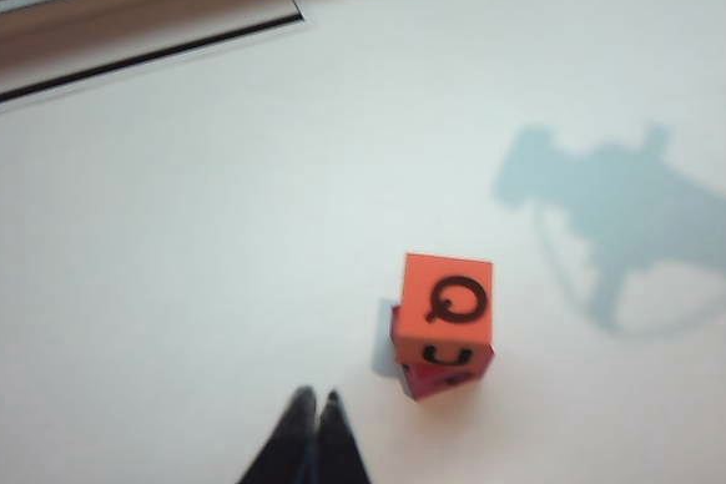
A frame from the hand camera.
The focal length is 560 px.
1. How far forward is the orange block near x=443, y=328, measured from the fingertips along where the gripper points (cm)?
17.2 centimeters
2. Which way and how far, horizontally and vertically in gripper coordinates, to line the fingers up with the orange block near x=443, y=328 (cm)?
4.6 centimeters to the right, 14.2 centimeters down
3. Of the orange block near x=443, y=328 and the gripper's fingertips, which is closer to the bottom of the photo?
the gripper's fingertips
